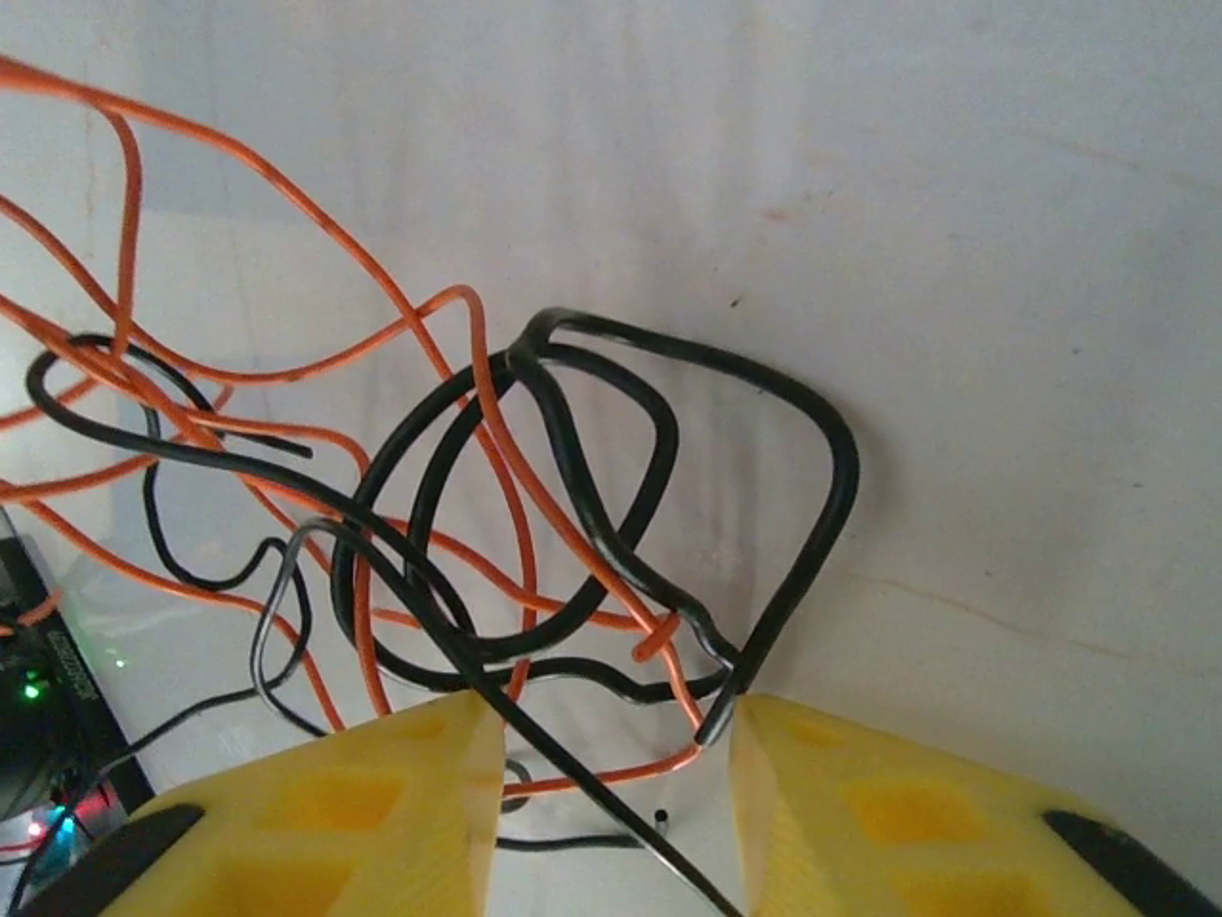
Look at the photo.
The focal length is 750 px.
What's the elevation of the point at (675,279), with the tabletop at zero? 0.0 cm
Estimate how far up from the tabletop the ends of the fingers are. 1.8 cm
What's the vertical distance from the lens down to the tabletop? 8.5 cm
